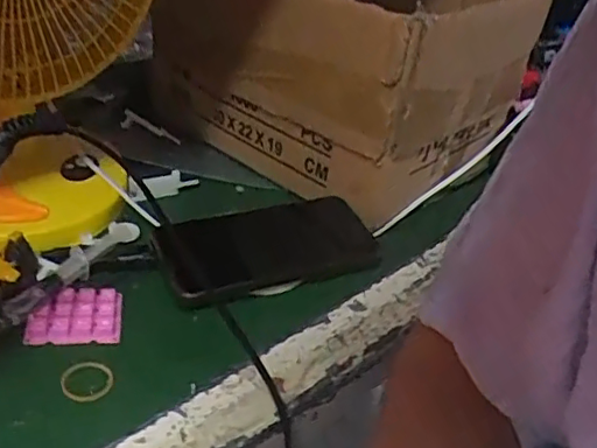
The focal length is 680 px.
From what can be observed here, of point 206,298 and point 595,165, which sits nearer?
point 595,165

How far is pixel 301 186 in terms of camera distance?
642mm

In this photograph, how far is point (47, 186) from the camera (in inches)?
20.69

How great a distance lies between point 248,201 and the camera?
2.088 feet

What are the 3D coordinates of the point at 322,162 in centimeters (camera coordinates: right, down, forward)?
(2.0, -5.2, 57.8)

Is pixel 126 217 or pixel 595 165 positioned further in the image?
pixel 126 217

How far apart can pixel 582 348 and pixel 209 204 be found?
40.0 cm

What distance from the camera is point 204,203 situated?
2.005ft

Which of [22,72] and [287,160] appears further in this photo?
[287,160]

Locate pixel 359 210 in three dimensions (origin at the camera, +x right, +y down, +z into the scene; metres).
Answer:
(0.052, -0.012, 0.588)

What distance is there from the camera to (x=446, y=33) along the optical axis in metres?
0.501

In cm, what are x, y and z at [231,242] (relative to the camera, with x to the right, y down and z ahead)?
(-5.2, 1.4, 53.0)

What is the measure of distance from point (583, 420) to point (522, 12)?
17.68 inches

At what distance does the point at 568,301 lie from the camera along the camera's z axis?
0.900ft

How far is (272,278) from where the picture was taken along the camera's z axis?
48.9 centimetres

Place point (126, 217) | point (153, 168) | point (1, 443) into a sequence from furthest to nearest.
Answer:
1. point (153, 168)
2. point (126, 217)
3. point (1, 443)

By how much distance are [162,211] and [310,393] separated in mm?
246

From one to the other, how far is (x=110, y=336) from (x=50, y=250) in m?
0.102

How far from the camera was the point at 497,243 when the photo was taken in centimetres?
32.6

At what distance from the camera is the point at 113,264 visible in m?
0.492

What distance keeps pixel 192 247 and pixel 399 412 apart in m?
0.217

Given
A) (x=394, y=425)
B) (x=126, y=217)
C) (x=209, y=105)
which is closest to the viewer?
(x=394, y=425)

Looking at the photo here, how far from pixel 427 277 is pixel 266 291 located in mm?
125
